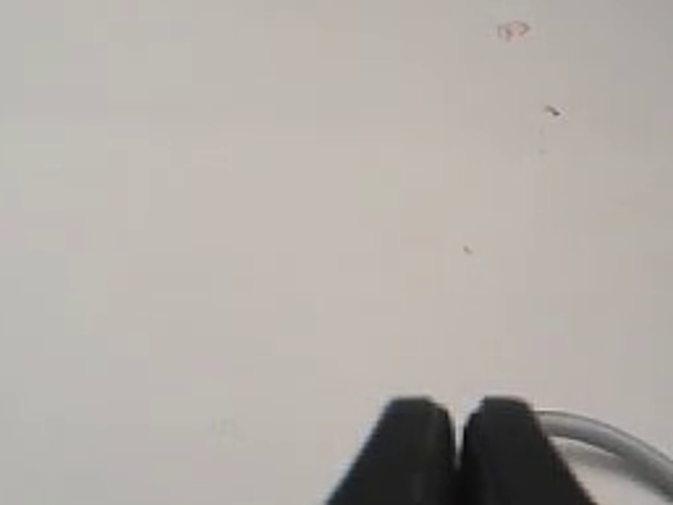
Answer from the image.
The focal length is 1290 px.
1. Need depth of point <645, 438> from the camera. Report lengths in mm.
~364 mm
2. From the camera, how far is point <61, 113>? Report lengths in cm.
~50.2 cm
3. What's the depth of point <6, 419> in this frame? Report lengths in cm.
~37.0 cm
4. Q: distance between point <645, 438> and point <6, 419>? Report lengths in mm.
~179 mm
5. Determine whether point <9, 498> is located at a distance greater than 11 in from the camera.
yep
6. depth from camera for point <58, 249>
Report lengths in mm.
~433 mm
